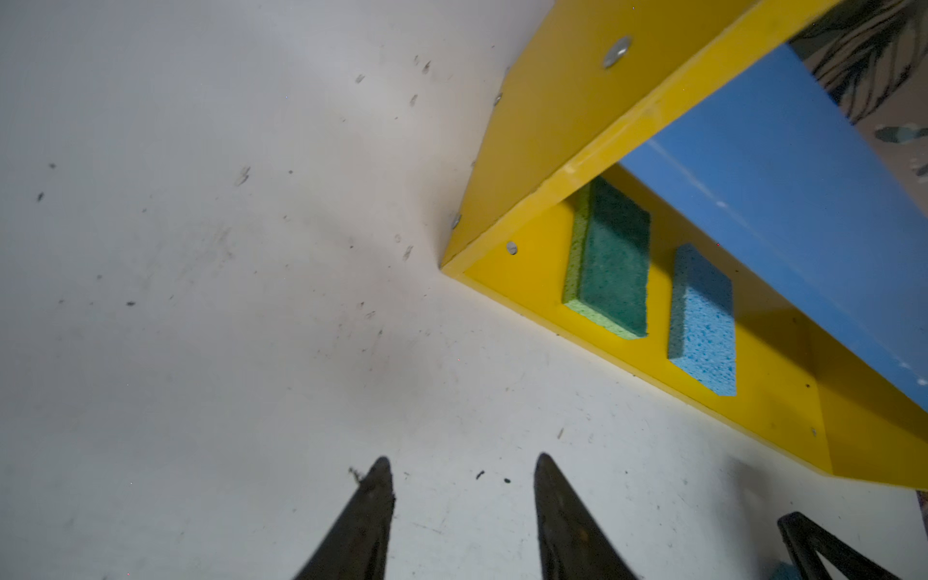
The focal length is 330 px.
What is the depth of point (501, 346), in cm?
22.7
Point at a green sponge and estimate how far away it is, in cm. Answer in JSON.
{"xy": [610, 260], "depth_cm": 25.6}
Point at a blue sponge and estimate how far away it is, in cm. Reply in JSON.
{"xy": [701, 349], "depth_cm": 29.0}
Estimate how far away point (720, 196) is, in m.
0.116
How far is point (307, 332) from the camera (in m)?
0.175
